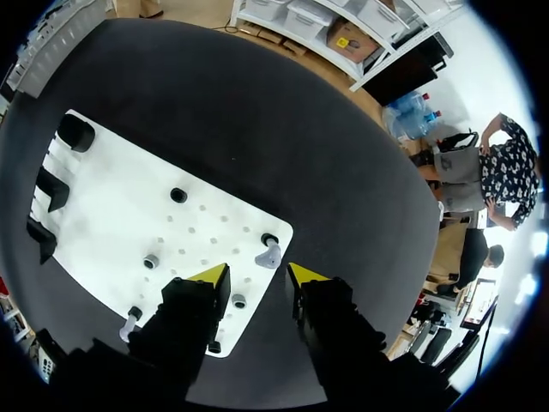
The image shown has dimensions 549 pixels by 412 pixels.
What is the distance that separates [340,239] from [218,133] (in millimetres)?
159

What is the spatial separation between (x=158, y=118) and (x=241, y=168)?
95mm

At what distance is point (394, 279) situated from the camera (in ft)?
0.665

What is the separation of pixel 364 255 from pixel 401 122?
1.532 metres

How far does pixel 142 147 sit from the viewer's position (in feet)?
0.433

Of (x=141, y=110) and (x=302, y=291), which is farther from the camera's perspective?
(x=141, y=110)

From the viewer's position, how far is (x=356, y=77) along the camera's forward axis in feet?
3.400

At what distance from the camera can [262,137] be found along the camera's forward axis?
160 mm

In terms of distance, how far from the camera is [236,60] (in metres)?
0.159

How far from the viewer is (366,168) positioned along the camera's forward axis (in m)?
0.192

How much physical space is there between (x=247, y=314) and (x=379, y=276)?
178 millimetres

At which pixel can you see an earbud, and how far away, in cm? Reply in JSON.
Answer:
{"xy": [268, 252], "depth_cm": 11.8}

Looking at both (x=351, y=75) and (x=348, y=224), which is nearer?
(x=348, y=224)

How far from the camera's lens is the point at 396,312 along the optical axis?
209mm

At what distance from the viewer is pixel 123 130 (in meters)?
0.126

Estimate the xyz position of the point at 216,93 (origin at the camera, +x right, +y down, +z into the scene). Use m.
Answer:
(-0.046, -0.104, 0.151)

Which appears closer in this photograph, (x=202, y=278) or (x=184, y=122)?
(x=202, y=278)

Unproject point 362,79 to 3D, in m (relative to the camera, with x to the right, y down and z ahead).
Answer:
(0.758, -0.932, 1.014)
